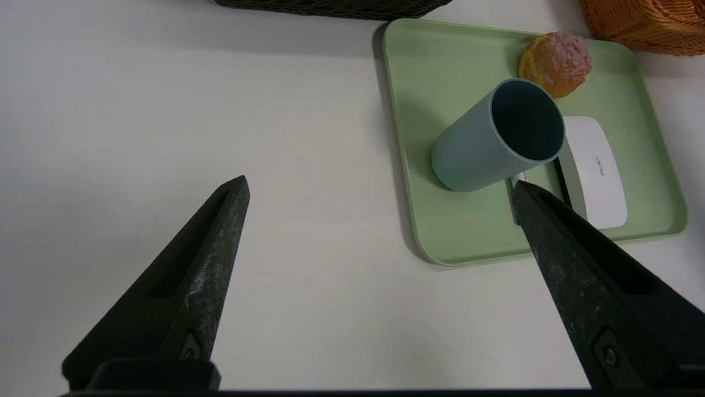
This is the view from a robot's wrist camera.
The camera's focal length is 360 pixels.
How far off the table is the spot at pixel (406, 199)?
0.0 cm.
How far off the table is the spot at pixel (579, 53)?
6.1 cm.
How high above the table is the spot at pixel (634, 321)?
25.0 cm.
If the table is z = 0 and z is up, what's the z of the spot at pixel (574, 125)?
2.8 cm.
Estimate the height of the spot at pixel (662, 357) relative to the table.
25.4 cm.
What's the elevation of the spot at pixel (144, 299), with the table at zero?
22.1 cm.
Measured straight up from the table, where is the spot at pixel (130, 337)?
22.8 cm.
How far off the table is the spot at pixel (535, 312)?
0.0 cm.
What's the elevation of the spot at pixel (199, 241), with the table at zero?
21.0 cm.
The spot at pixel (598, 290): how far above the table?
24.1 cm.
